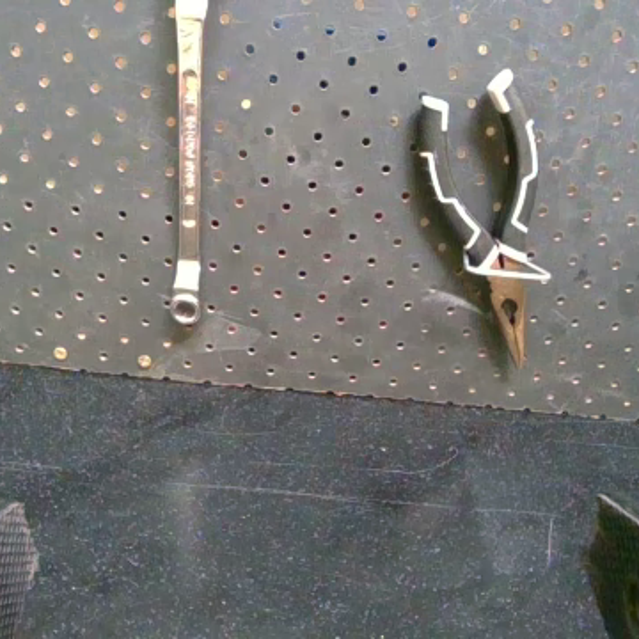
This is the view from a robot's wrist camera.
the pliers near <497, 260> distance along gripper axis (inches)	9.0
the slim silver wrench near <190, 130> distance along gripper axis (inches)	9.0
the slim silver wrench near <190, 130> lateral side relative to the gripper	left
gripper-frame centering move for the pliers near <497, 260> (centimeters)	9.5 right; 3.5 down
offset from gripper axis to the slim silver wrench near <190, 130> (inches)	2.7 left; 1.2 up
